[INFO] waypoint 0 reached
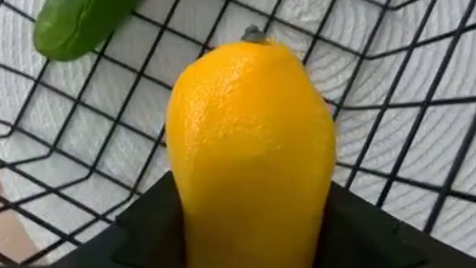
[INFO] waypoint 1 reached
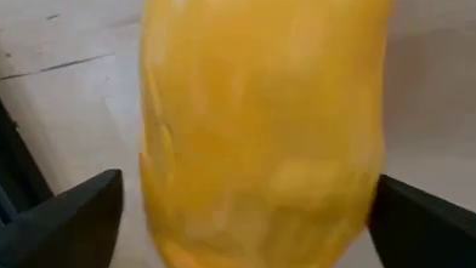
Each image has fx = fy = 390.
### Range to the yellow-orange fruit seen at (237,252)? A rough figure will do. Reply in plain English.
Approximately 9cm.

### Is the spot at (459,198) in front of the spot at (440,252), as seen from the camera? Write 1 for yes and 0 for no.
0

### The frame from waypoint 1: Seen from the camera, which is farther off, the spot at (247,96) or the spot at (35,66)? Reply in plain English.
The spot at (35,66), I'd say.

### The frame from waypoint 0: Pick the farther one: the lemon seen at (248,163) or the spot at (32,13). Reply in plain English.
I'd go with the spot at (32,13).

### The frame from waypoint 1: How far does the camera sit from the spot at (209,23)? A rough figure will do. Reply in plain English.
About 7cm from the camera.

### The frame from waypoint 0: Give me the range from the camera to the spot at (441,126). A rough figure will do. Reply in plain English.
It's 20cm away.

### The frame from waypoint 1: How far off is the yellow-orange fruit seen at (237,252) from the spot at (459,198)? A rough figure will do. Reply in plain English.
About 9cm, straight-line.

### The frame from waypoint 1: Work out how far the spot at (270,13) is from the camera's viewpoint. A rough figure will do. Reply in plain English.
Somewhere near 7cm.

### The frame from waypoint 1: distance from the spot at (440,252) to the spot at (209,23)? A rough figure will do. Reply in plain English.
They're about 6cm apart.

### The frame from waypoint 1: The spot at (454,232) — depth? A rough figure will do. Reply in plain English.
Around 8cm.

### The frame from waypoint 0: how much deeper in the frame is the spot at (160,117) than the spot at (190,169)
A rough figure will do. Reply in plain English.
I'd say 13cm.

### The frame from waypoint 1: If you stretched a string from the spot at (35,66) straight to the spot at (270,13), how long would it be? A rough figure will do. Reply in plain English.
Roughly 13cm.

